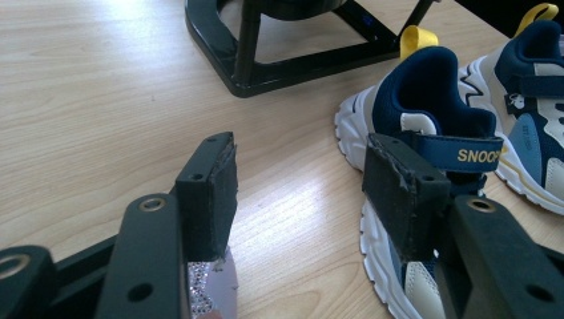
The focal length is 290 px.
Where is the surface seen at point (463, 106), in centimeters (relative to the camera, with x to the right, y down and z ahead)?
(13.7, -4.0, 21.6)

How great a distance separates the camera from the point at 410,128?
0.190 meters

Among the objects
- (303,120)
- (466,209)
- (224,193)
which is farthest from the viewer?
(303,120)

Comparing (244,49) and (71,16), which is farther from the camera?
(71,16)

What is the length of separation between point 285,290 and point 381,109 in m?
0.148

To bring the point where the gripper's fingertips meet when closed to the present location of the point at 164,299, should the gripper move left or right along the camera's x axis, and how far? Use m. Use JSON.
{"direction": "left", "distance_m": 0.029}

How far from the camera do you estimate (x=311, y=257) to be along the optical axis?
20.8 cm

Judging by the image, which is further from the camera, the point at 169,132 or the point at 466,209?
the point at 169,132

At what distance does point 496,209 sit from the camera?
0.225ft

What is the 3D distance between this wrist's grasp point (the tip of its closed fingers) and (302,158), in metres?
0.147

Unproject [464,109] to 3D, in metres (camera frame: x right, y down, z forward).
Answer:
(0.137, -0.037, 0.214)

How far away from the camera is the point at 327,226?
0.225 metres

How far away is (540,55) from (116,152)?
1.423 ft

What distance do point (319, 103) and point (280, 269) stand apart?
17.8 cm

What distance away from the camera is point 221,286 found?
0.147 meters

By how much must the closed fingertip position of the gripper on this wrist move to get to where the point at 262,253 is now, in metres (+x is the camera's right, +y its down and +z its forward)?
(-0.023, 0.064, 0.091)

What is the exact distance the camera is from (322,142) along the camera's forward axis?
0.901 ft

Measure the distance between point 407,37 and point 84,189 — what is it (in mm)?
269

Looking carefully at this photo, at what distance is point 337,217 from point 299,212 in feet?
0.101

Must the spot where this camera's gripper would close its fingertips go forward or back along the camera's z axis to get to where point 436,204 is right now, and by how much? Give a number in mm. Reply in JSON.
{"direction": "back", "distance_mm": 37}

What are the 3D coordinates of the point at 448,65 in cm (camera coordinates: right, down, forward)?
(12.6, -7.0, 21.5)

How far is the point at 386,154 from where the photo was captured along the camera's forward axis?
92mm

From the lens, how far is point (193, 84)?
28.1cm

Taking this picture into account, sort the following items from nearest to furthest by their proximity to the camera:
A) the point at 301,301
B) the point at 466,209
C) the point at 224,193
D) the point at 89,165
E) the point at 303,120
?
the point at 466,209
the point at 224,193
the point at 301,301
the point at 89,165
the point at 303,120

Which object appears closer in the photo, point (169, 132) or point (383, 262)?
point (383, 262)

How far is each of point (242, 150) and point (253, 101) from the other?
2.46 inches

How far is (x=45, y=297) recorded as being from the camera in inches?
2.16
